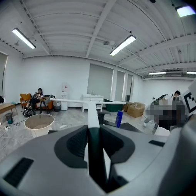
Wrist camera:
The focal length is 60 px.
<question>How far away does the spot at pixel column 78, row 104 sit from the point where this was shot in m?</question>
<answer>2.87 metres</answer>
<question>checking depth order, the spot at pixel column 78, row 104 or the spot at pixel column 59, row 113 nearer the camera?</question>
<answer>the spot at pixel column 59, row 113</answer>
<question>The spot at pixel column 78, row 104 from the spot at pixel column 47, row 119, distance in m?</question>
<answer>1.87 metres</answer>
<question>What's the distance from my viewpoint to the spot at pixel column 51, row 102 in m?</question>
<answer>1.91 metres</answer>
